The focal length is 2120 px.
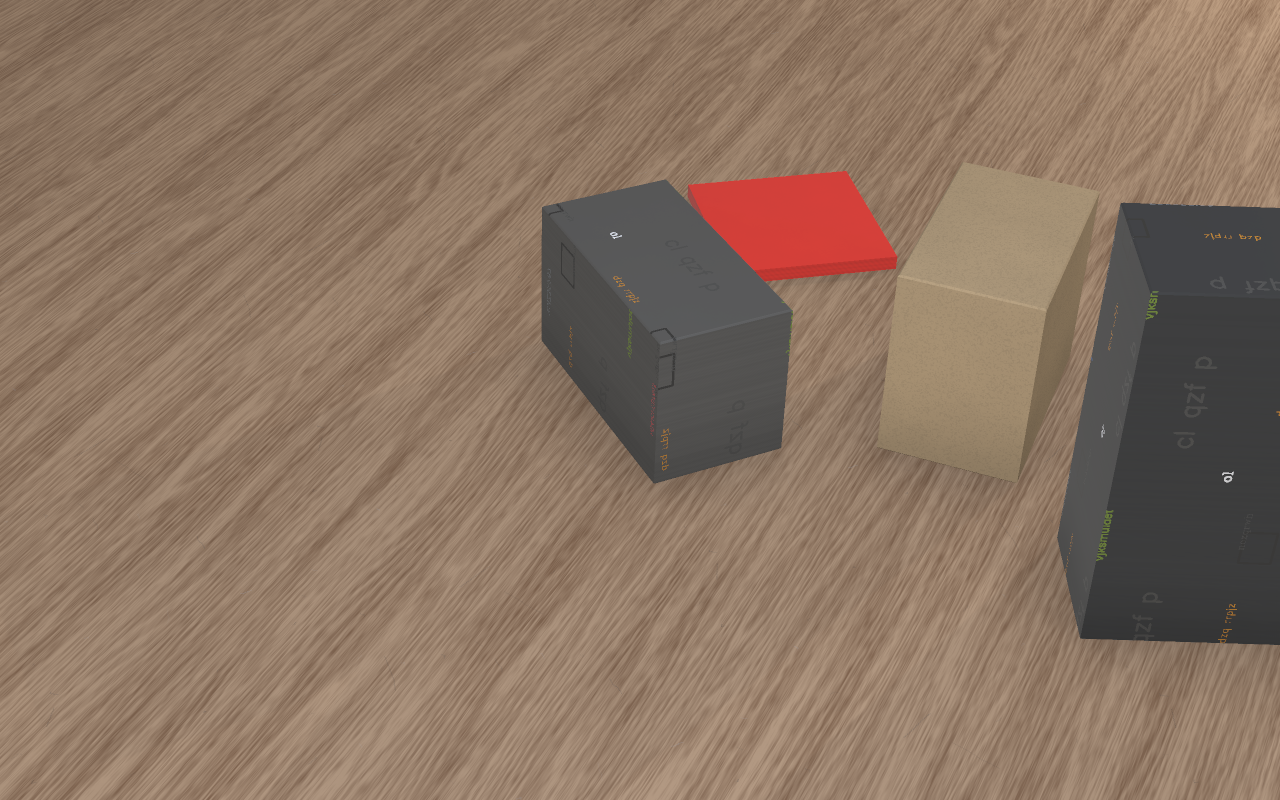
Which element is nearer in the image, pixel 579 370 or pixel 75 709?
pixel 75 709

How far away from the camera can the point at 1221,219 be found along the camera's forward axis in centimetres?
81.6

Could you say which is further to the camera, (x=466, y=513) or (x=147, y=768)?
(x=466, y=513)

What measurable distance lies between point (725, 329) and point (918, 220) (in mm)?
260

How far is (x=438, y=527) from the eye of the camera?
0.918 meters

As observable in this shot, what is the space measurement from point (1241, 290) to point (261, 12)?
735 millimetres

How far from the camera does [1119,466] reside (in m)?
0.819

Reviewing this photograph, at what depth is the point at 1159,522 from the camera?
32.88 inches

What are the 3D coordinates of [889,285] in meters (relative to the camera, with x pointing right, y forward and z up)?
(0.127, 1.086, 0.058)

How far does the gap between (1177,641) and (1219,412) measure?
11.7 cm

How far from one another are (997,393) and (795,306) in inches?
6.39

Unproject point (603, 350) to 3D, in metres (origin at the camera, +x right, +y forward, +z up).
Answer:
(-0.017, 0.963, 0.022)

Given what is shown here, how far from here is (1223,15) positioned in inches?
53.38

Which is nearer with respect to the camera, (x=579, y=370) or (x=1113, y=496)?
(x=1113, y=496)

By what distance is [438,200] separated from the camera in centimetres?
114.0

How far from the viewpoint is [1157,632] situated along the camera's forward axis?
0.869m

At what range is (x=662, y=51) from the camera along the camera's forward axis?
4.235 ft

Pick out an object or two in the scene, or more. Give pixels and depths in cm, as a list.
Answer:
- tile [796, 225]: 111.6 cm
